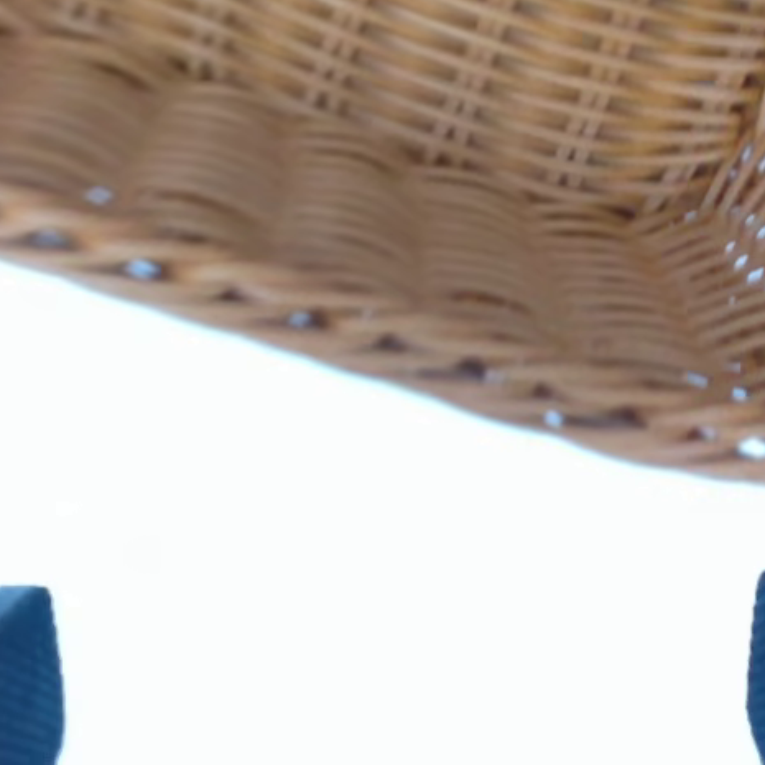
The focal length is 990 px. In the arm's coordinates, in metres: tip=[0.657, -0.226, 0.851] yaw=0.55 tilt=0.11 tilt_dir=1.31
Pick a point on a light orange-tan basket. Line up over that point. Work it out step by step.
Light orange-tan basket: pixel (578, 206)
Going straight down, the gripper lands at: (347, 348)
Error right in the picture ≈ 0.053 m
Error up in the picture ≈ 0.032 m
Picture right, in the arm's axes = (cos(yaw), sin(yaw)) = (cos(0.55), sin(0.55)) = (0.853, 0.523)
Picture up, in the arm's axes = (-sin(yaw), cos(yaw)) = (-0.523, 0.853)
Move = error right · picture right + error up · picture up = 0.053 · (0.853, 0.523) + 0.032 · (-0.523, 0.853) = (0.028, 0.055) m
New position = tip + move = (0.657, -0.226) + (0.028, 0.055) = (0.685, -0.171) m
Length of the move = √(0.028² + 0.055²) = 0.062 m
Lined up already (within 0.02 m)? 0.062 ≥ 0.02, so no
